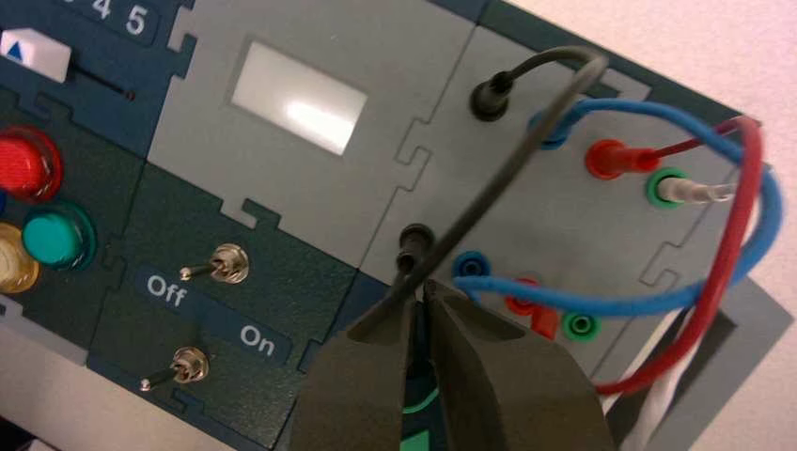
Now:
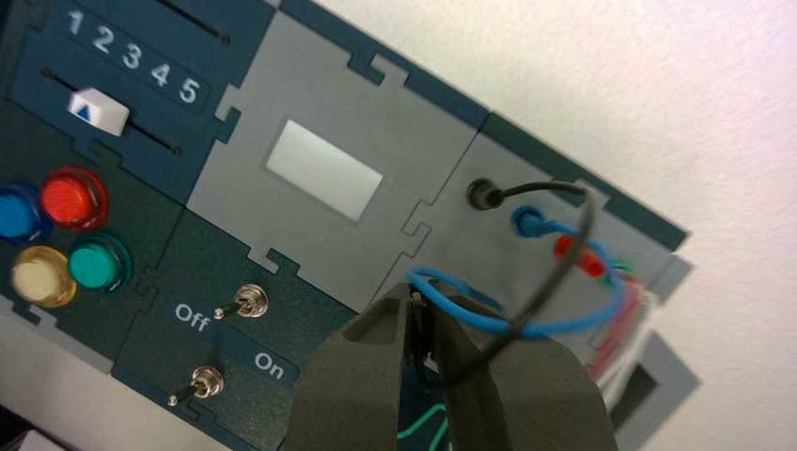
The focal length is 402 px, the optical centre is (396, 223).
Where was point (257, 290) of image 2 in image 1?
[235, 250]
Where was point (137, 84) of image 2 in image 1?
[77, 18]
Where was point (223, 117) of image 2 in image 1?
[177, 48]
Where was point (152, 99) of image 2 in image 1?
[96, 34]
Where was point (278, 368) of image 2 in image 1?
[268, 343]
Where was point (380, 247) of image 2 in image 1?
[372, 183]
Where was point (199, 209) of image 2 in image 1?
[161, 161]
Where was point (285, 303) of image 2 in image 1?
[267, 262]
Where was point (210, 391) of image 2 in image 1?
[193, 375]
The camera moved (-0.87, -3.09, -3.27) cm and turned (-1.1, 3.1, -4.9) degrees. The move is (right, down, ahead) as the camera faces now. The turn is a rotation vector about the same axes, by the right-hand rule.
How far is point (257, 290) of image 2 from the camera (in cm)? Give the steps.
Match in image 1: (235, 250)
Lens distortion: small
Corrected for the turn = (235, 250) rotated by (1.1, -3.1, 4.9) degrees = (208, 228)
Disparity in y = 228 - 290 = -62 px
Pixels from centre = 228 - 223 = 5 px
Depth = (focal length * move down - pixels from centre * move ahead) / disparity = (402 * (-3.09) - 5 * (-3.27)) / (-62) = (-1242.18 - (-16.35)) / (-62) = -1225.83 / (-62) = 19.8 cm
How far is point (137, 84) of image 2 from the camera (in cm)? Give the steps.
Match in image 1: (77, 18)
Lens distortion: small
Corrected for the turn = (77, 18) rotated by (1.1, -3.1, 4.9) degrees = (57, -31)
Disparity in y = -31 - 84 = -115 px
Pixels from centre = -31 - 223 = -254 px
Depth = (focal length * move down - pixels from centre * move ahead) / disparity = (402 * (-3.09) - (-254) * (-3.27)) / (-115) = (-1242.18 - 830.58) / (-115) = -2072.76 / (-115) = 18.0 cm
